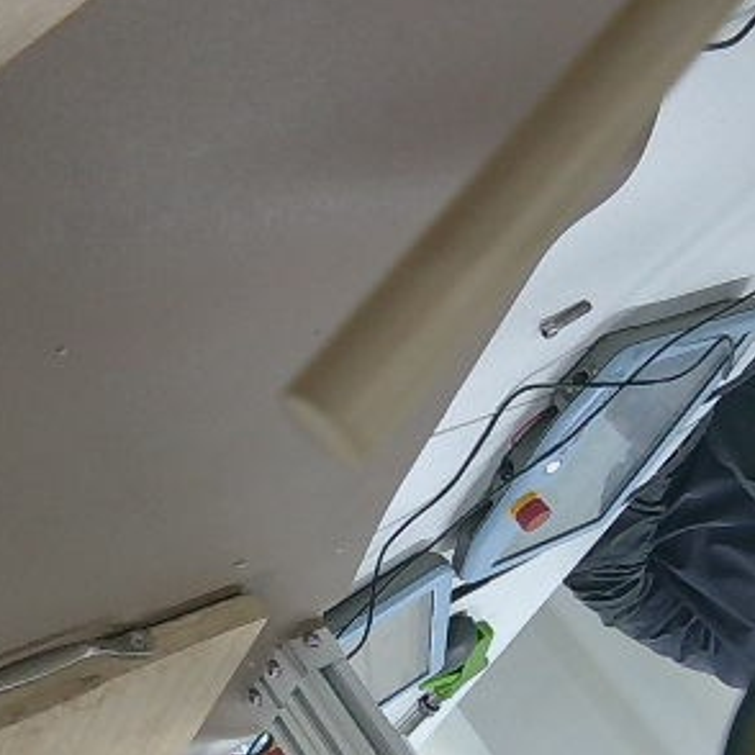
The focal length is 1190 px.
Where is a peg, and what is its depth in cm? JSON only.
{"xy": [538, 191], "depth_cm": 11.1}
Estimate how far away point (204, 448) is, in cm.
42.4
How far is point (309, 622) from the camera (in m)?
0.634
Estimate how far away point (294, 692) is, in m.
0.630
